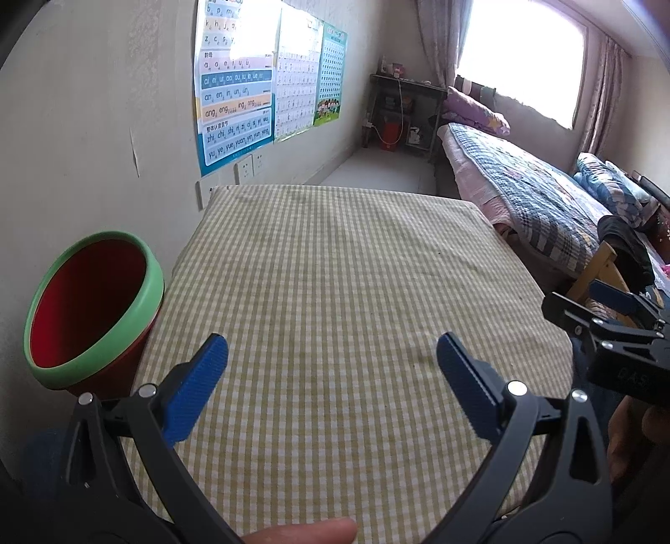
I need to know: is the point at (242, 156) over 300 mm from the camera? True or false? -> true
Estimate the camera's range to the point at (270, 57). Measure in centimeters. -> 65.1 cm
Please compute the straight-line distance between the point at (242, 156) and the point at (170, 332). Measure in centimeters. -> 70.1 cm
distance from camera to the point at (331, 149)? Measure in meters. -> 1.543 m
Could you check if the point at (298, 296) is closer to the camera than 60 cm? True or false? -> true
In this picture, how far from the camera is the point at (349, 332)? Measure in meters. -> 0.248 m
